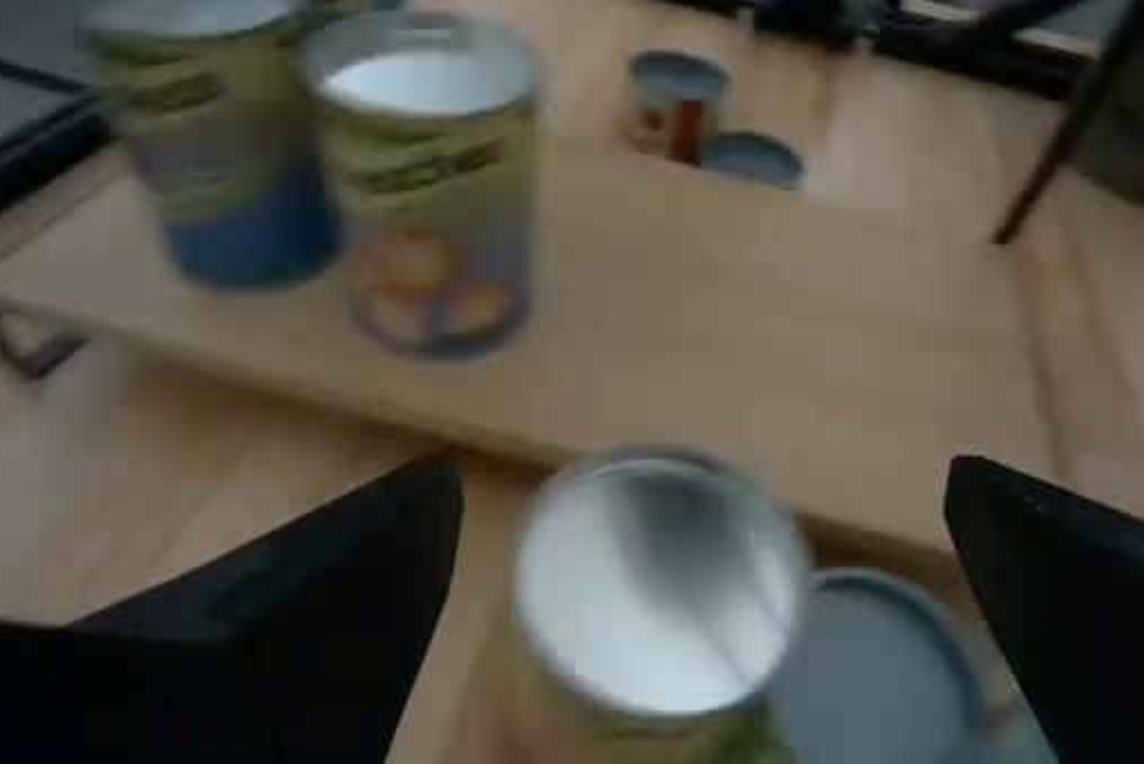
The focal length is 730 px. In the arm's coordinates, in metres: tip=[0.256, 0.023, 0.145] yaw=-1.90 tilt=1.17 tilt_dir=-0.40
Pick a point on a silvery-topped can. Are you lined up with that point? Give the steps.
Silvery-topped can: pixel (652, 590)
Going straight down, the gripper lands at: (650, 682)
Gap right in the picture ≈ 0.000 m
Gap up in the picture ≈ 0.020 m
Picture right, in the arm's axes = (cos(yaw), sin(yaw)) = (cos(-1.90), sin(-1.90)) = (-0.323, -0.946)
Picture up, in the arm's axes = (-sin(yaw), cos(yaw)) = (0.946, -0.323)
Move = gap right · picture right + gap up · picture up = 0.000 · (-0.323, -0.946) + 0.020 · (0.946, -0.323) = (0.019, -0.006) m
Goal = tip + move = (0.256, 0.023) + (0.019, -0.006) = (0.275, 0.017) m
Length of the move = √(0.019² + (-0.006)²) = 0.01992 m
Lined up (within 0.02 m)? 0.01992 < 0.02, so yes
